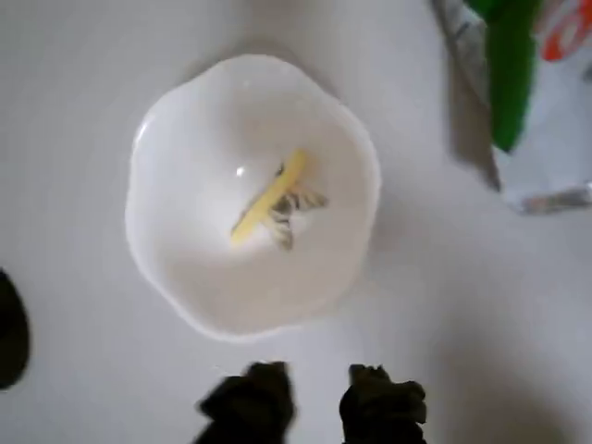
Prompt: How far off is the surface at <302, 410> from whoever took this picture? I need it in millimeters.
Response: Roughly 248 millimeters.

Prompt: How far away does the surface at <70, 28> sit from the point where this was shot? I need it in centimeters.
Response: I'd say 28.9 centimeters.

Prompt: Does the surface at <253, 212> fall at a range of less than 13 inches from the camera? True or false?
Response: True.

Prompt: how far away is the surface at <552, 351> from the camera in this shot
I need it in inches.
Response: It's roughly 8.1 inches from the lens.

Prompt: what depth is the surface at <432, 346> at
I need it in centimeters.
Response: Its depth is about 22.4 centimeters.

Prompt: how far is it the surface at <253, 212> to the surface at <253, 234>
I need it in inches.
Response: That's roughly 0.4 inches.

